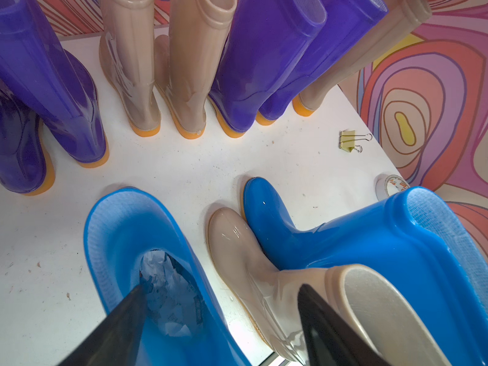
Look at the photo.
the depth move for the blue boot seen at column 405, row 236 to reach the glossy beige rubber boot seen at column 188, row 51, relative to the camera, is farther
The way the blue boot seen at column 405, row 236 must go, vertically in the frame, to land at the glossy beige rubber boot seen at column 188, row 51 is up.
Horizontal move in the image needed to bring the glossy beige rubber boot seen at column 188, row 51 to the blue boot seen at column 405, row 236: right.
